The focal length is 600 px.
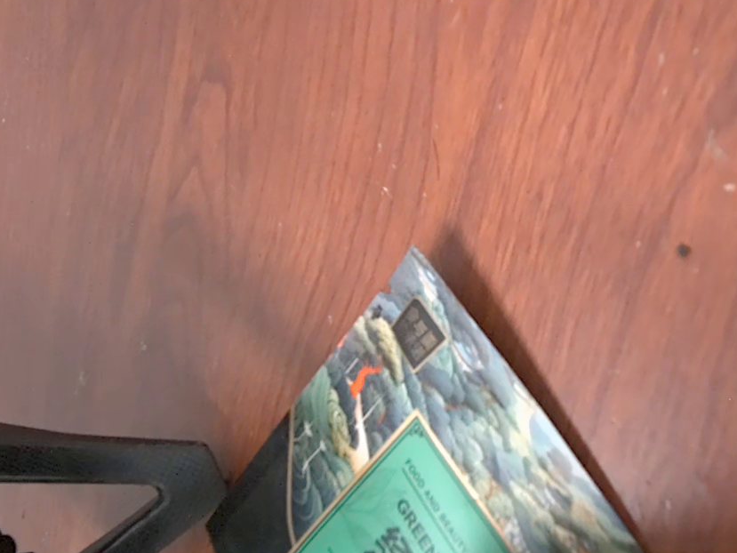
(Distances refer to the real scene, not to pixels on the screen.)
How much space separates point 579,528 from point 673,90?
65 millimetres

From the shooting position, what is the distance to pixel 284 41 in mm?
152

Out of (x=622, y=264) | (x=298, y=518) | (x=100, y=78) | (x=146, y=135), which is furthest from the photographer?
(x=100, y=78)

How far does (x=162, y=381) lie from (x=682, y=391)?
15.0 centimetres

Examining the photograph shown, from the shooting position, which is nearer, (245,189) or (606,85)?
(606,85)

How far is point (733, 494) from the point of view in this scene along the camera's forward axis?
7.2cm

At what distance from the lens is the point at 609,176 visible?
8.9 cm

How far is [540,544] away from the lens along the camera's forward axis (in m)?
0.09

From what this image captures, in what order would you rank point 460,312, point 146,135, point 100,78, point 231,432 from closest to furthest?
point 460,312, point 231,432, point 146,135, point 100,78

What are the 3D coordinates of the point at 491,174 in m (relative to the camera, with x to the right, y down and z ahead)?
(0.022, -0.017, 0.105)

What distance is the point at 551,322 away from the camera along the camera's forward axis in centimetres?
9.5

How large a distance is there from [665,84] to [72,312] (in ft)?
0.70

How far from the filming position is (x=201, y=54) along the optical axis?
0.589ft

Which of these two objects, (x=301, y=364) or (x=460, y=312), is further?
(x=301, y=364)

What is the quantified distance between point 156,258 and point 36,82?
0.394 ft

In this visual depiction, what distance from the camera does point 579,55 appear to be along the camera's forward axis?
0.308 ft

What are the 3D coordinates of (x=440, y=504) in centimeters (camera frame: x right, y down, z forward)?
(1.4, 3.9, 10.9)

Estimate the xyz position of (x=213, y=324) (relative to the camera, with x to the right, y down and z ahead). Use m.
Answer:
(-0.038, 0.012, 0.169)

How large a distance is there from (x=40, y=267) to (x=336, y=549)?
0.18 meters

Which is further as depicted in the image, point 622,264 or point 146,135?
point 146,135

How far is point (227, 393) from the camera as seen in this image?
0.16 metres

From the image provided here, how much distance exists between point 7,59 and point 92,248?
11.8cm

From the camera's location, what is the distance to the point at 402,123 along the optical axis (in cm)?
12.2
